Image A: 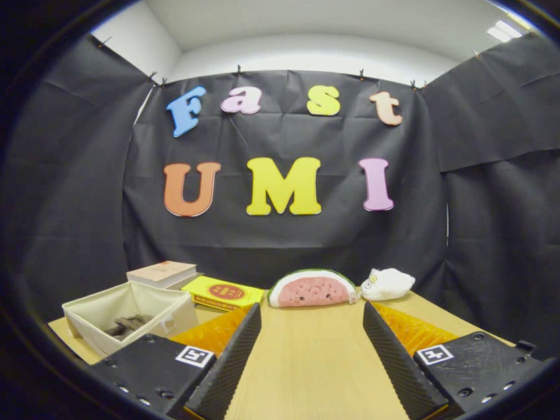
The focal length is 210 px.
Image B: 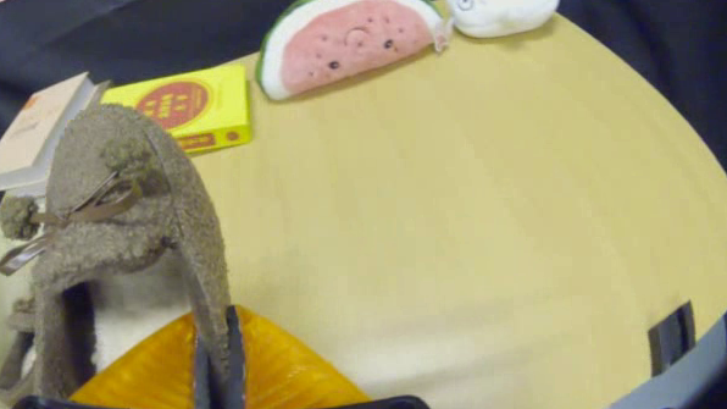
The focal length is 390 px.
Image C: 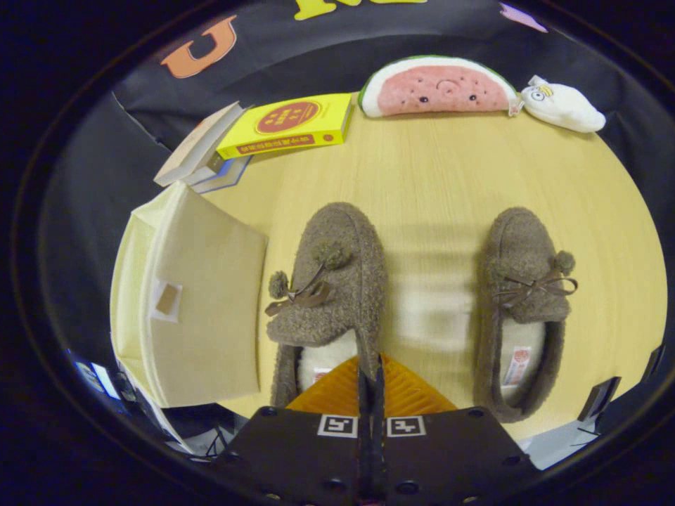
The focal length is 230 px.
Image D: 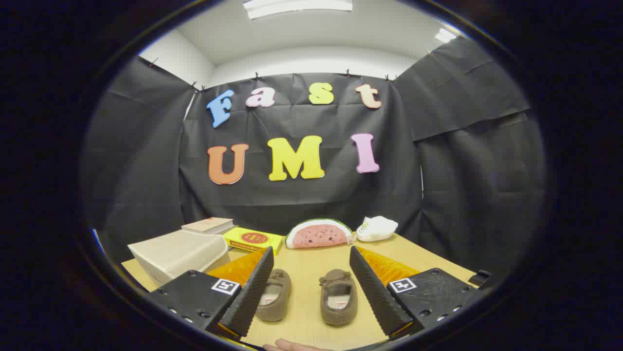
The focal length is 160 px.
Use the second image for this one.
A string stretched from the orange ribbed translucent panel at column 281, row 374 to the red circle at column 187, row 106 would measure 21.9 inches.
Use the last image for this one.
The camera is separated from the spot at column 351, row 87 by 42.7 inches.
